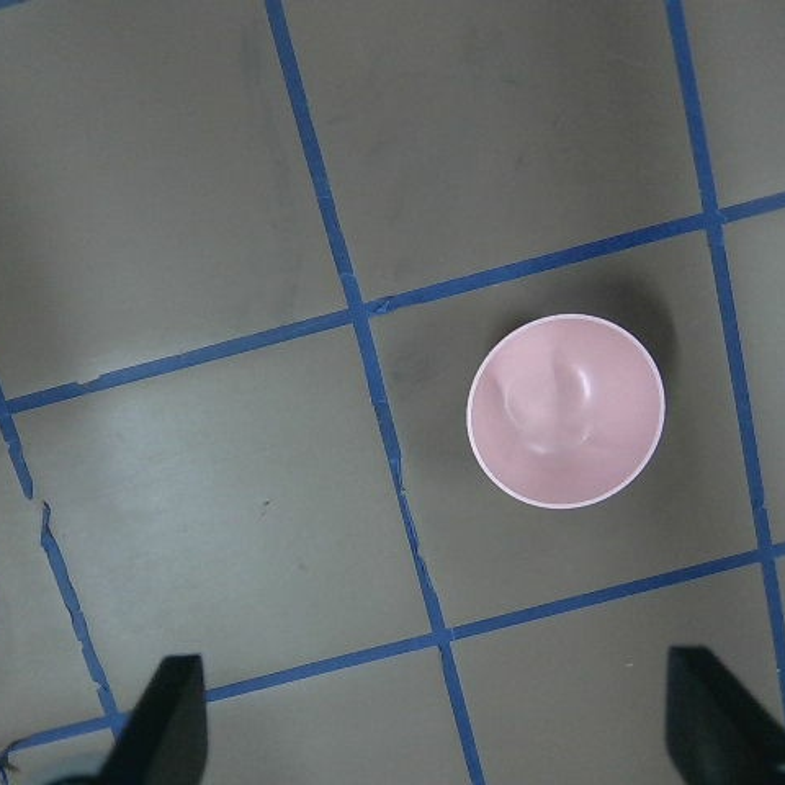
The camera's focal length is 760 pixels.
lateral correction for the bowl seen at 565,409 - Right
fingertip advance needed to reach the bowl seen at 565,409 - 35 centimetres
